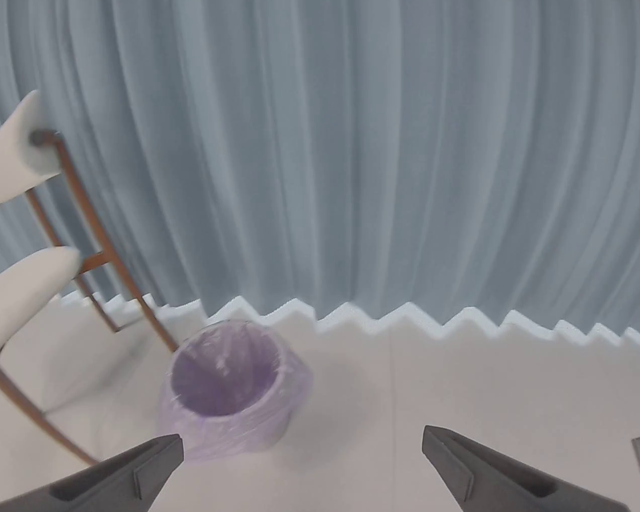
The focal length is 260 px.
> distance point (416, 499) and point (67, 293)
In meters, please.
Roughly 1.617 m.
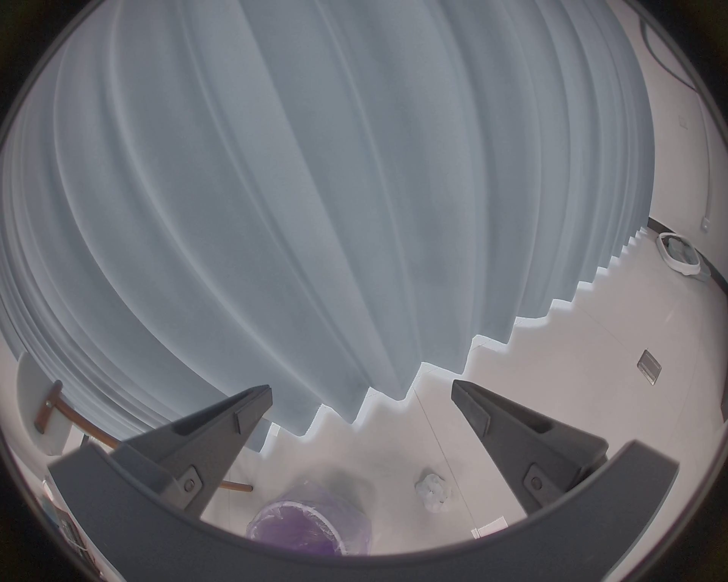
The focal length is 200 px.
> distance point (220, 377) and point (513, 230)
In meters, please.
Roughly 0.696 m.
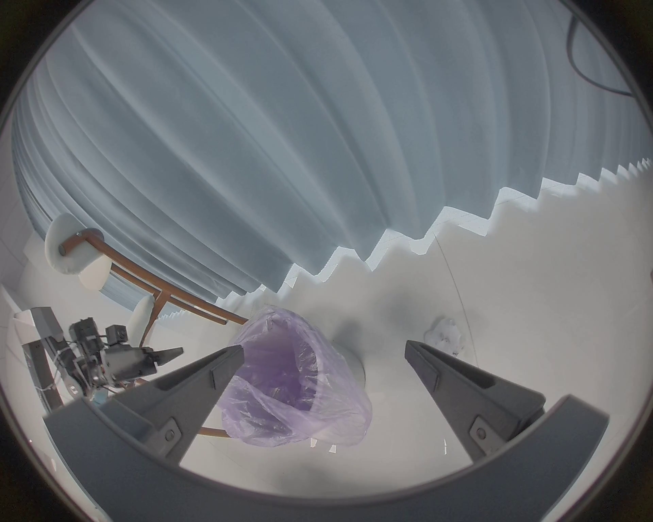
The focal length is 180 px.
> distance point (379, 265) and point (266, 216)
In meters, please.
Roughly 0.353 m.
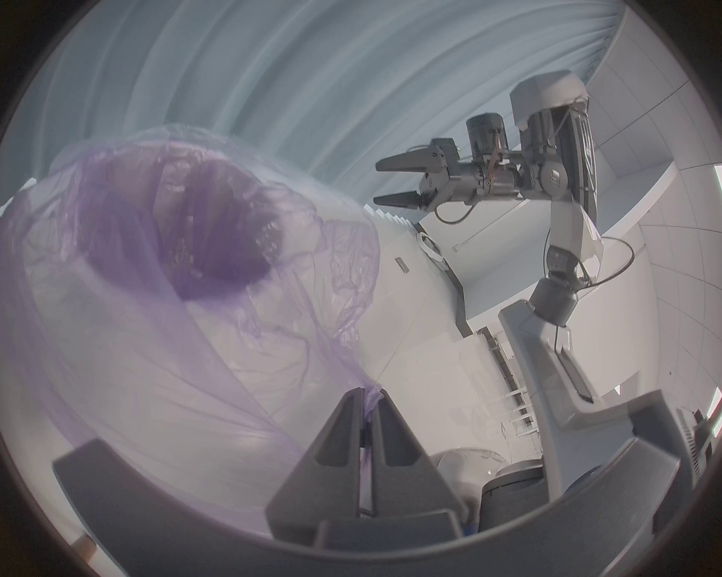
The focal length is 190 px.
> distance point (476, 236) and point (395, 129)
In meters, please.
Roughly 1.902 m.
